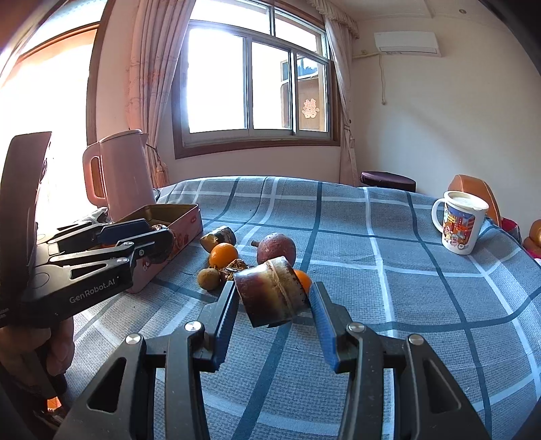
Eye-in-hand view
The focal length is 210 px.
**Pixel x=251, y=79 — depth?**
Estimated at 51.6 in.

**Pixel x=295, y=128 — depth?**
Estimated at 70.4 in.

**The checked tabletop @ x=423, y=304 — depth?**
Estimated at 7.2 in.

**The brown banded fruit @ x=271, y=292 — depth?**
Estimated at 4.2 in.

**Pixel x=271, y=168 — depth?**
Estimated at 65.6 in.

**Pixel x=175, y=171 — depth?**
Estimated at 45.6 in.

